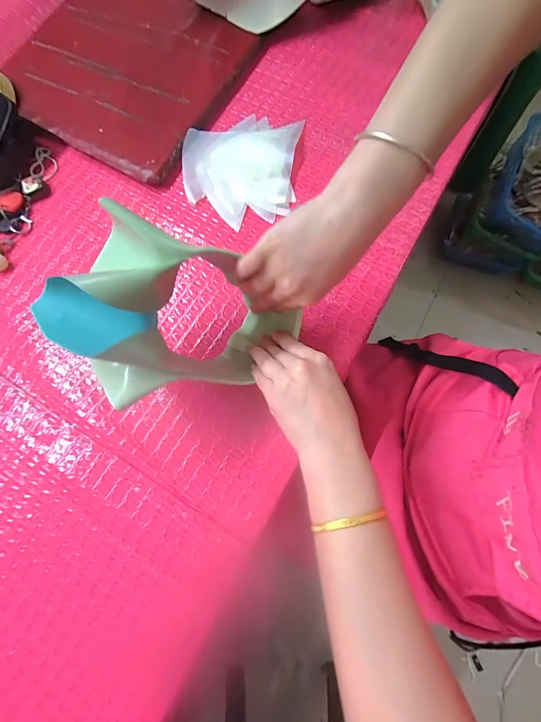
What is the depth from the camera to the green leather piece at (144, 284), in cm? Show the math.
Edges: (99, 200), (257, 343)
Actual size across the view ≈ 17.7 cm
Apparent size = √((257 − 99)² + (343 − 200)²) = 213 px
Focal length ≈ 310 px
Depth = focal length × actual size ÷ apparent size = 310 × 17.7 ÷ 213 = 25.8 cm
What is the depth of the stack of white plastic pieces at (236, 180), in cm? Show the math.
Edges: (181, 173), (291, 173)
Actual size across the view ≈ 13.8 cm
Apparent size = 291 − 181 = 110 px
Depth = focal length × actual size ÷ apparent size = 310 × 13.8 ÷ 110 = 38.9 cm
